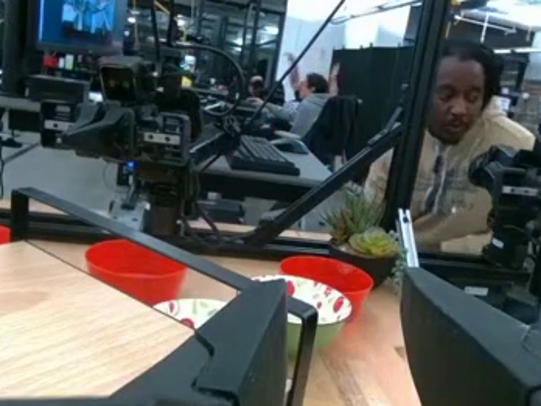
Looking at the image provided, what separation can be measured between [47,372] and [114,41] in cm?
143.5

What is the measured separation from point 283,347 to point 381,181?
28.74 inches

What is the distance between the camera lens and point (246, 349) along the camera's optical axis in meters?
0.071

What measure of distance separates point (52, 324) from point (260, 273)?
502 millimetres

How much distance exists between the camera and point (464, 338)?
0.239ft

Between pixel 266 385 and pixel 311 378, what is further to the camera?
pixel 311 378

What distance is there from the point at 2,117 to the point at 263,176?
22.32 inches

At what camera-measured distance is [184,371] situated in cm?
6.5

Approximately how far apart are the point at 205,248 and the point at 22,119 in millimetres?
573

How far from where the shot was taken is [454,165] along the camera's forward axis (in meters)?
0.928

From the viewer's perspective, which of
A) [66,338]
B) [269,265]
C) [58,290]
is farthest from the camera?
[269,265]

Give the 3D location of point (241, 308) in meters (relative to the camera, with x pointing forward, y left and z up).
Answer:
(0.085, 0.005, -0.018)

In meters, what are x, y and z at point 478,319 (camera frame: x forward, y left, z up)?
(0.077, -0.032, -0.018)

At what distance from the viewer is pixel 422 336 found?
90mm

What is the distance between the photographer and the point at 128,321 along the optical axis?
9.21 inches

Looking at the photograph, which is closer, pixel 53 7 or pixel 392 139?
pixel 392 139

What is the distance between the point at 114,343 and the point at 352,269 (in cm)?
47.1

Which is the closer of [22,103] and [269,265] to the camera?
[269,265]

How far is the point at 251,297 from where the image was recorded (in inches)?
3.55

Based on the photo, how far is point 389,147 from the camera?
2.530 ft

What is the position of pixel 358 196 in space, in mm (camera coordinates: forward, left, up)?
(754, -133, 9)

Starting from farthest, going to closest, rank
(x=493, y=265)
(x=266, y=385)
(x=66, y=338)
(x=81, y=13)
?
(x=81, y=13) → (x=493, y=265) → (x=66, y=338) → (x=266, y=385)

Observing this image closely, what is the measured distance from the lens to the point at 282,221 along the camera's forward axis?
781 mm
